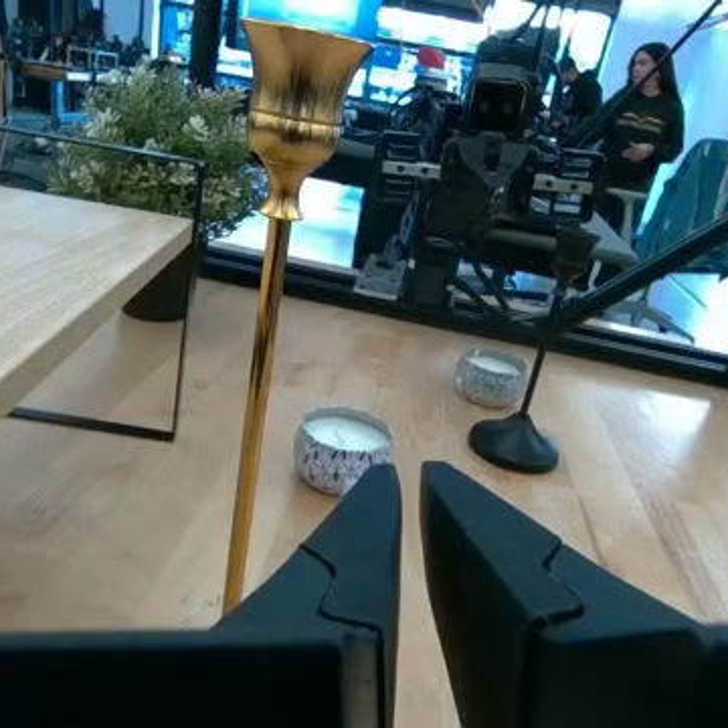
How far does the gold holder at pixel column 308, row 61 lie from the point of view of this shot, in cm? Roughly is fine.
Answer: 15
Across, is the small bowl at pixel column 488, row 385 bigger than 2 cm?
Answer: yep
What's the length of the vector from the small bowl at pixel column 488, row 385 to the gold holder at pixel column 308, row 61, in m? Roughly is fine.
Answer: 0.44
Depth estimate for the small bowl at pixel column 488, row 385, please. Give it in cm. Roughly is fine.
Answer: 56
